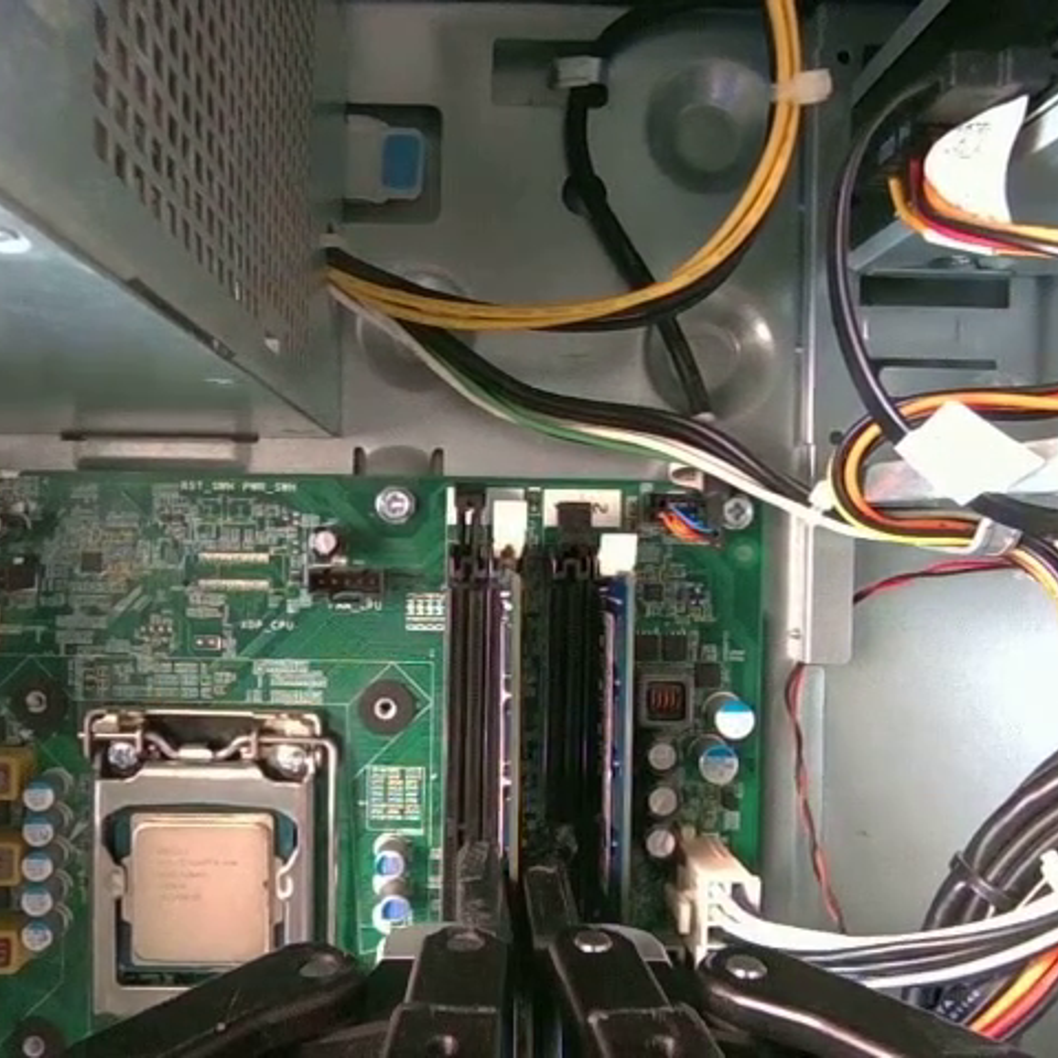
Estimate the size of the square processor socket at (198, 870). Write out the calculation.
Real span ≈ 3.3 cm
Edges: (198, 814), (198, 966)
Span in the image = 966 - 814 = 152 px
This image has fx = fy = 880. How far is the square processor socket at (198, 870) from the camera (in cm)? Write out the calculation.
Distance = focal length × real span / span in the image = 880 × 3.3 / 152 = 19.1 cm
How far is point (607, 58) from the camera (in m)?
0.193
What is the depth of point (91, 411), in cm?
15.4
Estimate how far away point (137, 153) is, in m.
0.072
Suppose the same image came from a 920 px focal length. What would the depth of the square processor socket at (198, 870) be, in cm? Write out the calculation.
Distance = focal length × real span / span in the image = 920 × 3.3 / 152 = 20.0 cm
